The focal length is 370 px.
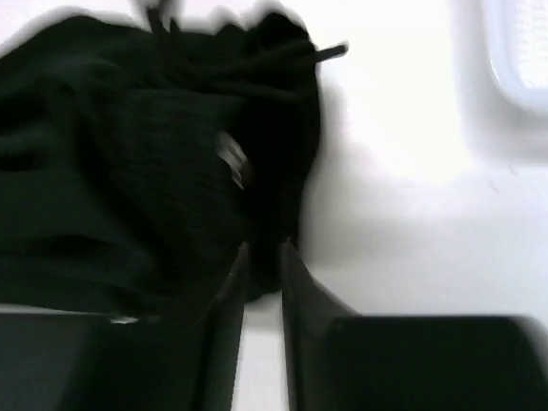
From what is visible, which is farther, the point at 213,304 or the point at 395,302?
the point at 395,302

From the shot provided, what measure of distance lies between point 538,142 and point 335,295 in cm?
24.3

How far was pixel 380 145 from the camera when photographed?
0.384m

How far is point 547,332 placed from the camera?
33.4cm

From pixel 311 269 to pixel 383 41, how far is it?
0.252m

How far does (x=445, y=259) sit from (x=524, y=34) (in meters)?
0.223

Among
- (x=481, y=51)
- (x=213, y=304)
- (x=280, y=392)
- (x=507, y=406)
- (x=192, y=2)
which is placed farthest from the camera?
(x=192, y=2)

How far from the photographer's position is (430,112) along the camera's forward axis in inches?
14.59

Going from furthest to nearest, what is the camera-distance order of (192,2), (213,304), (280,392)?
(192,2) > (280,392) > (213,304)

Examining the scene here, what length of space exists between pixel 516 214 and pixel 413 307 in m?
0.132

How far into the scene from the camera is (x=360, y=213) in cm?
38.9

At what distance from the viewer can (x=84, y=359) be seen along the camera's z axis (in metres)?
0.032

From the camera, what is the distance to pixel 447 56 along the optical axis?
0.367 meters

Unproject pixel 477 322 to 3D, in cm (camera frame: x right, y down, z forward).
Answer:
(1.9, 1.1, 3.3)

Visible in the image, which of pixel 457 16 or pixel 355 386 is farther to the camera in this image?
pixel 457 16

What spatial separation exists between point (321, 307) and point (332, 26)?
39.0 centimetres

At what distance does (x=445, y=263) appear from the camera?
0.362m

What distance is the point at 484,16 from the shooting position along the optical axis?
1.171 ft

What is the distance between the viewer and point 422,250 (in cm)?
36.9

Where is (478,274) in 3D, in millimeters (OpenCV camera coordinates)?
(197, 66, 353)

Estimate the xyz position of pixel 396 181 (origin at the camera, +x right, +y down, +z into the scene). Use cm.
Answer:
(12.5, -2.4, 37.8)

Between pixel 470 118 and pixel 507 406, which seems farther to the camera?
pixel 470 118

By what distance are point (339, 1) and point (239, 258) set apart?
14.71 inches
